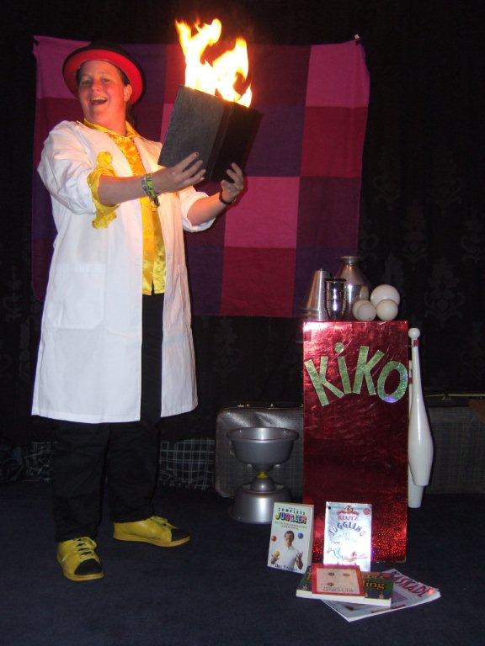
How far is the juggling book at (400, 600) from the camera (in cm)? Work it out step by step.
Endpoints: (328, 607), (423, 583)
Real size ≈ 28.9 cm
Apparent size = √((423 - 328)² + (607 - 583)²) = 98 px
Focal length ≈ 590 px
Depth = focal length · real size / apparent size = 590 · 28.9 / 98 = 174.0 cm
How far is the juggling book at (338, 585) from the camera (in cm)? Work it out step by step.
Endpoints: (301, 580), (393, 589)
Real size ≈ 27.8 cm
Apparent size = √((393 - 301)² + (589 - 580)²) = 92 px
Depth = focal length · real size / apparent size = 590 · 27.8 / 92 = 178.3 cm
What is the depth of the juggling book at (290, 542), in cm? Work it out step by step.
Endpoints: (294, 503), (288, 571)
Real size ≈ 23.1 cm
Apparent size = √((294 - 288)² + (571 - 503)²) = 68 px
Depth = focal length · real size / apparent size = 590 · 23.1 / 68 = 200.4 cm
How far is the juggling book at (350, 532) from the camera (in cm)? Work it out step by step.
Endpoints: (362, 503), (362, 571)
Real size ≈ 22.6 cm
Apparent size = 571 - 503 = 68 px
Depth = focal length · real size / apparent size = 590 · 22.6 / 68 = 196.1 cm
